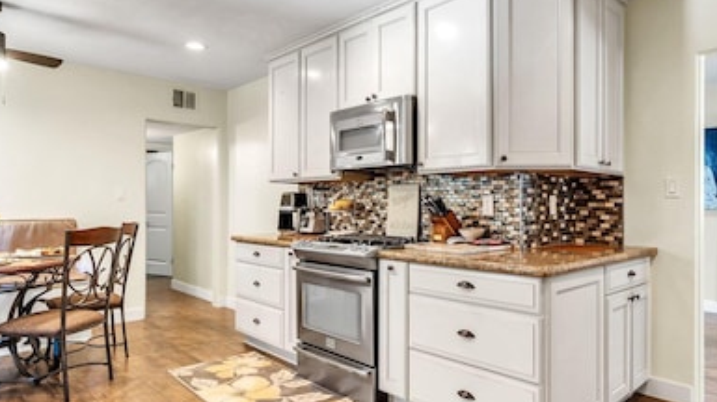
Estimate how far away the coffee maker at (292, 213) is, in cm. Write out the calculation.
Edge pixels: (292, 191), (292, 231)
Real span ≈ 36.0 cm
Span in pixels = 231 − 191 = 40 px
Focal length ≈ 480 px
Distance = focal length × real span / span in pixels = 480 × 36.0 / 40 = 432.0 cm
